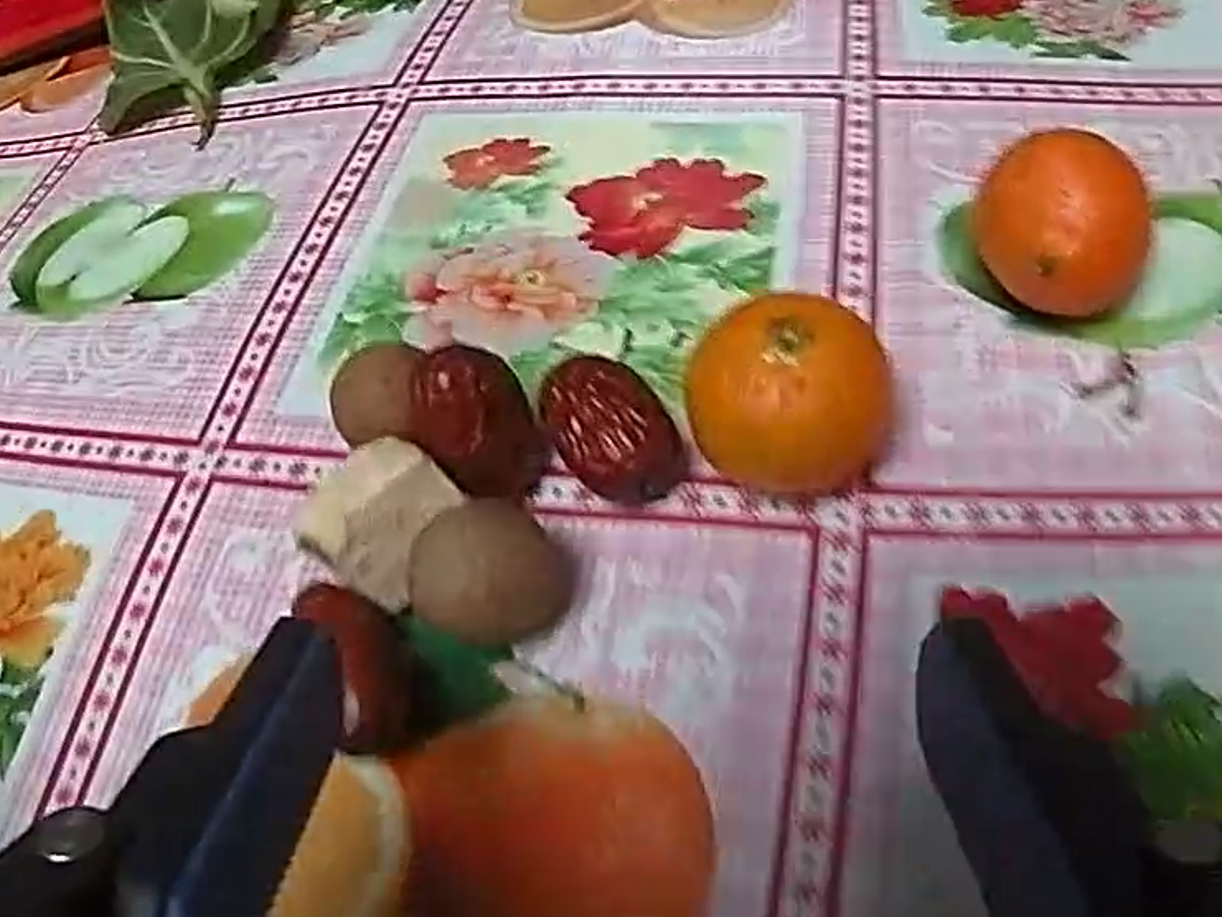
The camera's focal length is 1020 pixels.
To push the round brown fruit at pixel (485, 573) closer to the orange at pixel (787, 386), which way in the camera image should the gripper shove it, left or right?
=> Right
Using pixel coordinates with the origin at the top-left corner, does the round brown fruit at pixel (485, 573) have a smaller x value than the orange at pixel (787, 386)?
=> Yes
